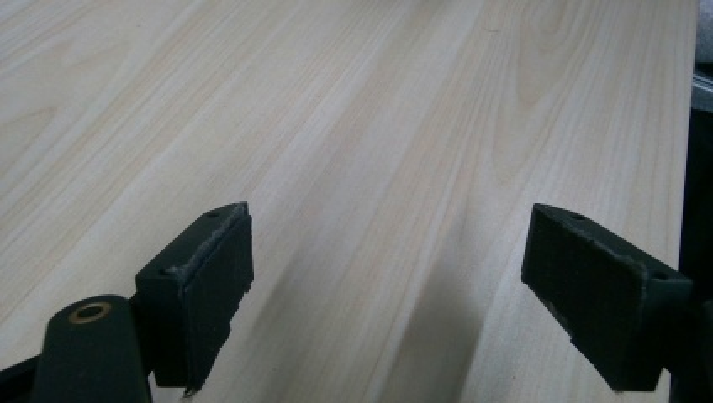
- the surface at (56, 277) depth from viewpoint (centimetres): 11.6
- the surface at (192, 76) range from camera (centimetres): 15.5
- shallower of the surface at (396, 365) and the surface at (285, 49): surface at (396, 365)
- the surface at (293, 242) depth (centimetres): 12.6
